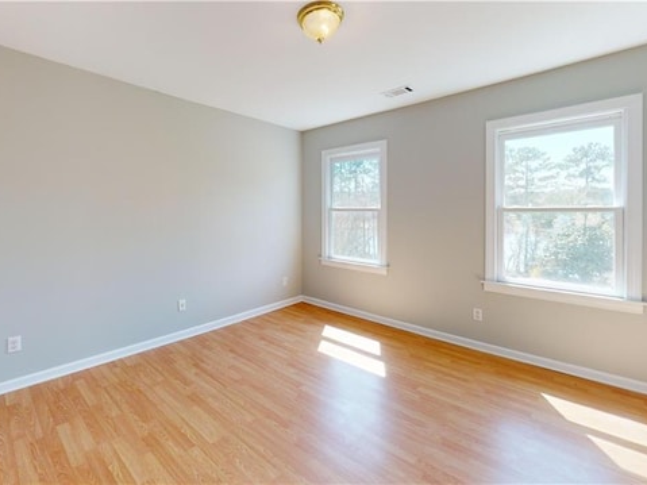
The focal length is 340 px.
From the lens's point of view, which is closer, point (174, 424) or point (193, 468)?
point (193, 468)

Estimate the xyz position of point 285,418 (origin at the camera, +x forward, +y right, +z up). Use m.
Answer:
(2.24, -0.26, -1.16)

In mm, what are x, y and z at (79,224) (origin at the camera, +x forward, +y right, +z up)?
(2652, -2067, 148)

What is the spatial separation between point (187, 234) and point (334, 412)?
7.52 feet

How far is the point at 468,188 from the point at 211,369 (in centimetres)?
295

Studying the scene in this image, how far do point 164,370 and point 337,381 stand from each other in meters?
1.46

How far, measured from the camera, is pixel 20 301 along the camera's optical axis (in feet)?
7.71

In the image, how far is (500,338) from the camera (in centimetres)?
342

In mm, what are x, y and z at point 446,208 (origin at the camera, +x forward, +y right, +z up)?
(3684, 1230, 347)

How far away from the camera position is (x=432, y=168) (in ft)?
12.3

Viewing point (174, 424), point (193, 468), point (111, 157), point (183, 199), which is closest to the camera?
point (193, 468)

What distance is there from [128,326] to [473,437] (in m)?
2.89

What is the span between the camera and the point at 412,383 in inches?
110

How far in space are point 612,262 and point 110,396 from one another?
13.0ft

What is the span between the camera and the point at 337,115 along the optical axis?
13.8 ft

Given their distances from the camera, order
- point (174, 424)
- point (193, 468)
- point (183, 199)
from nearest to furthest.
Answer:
1. point (193, 468)
2. point (174, 424)
3. point (183, 199)

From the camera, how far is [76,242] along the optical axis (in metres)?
2.64

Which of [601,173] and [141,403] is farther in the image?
[601,173]

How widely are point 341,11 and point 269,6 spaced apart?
16.7 inches

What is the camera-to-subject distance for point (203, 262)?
3694 millimetres

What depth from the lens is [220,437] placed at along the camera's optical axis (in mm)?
2003

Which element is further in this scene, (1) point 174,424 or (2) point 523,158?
(2) point 523,158

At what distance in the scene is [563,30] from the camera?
2449mm
